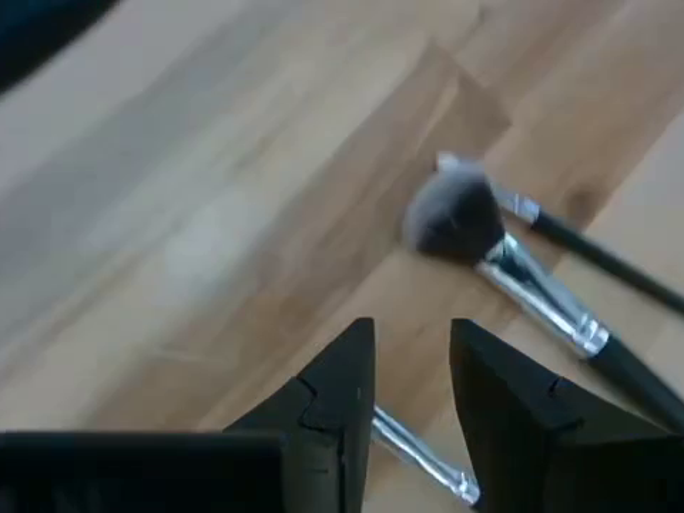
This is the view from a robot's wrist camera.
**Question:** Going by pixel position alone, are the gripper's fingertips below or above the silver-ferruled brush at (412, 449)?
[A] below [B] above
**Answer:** B

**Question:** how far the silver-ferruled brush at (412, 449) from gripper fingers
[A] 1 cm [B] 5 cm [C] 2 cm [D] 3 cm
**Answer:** B

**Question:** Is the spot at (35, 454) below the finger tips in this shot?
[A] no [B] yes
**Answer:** B

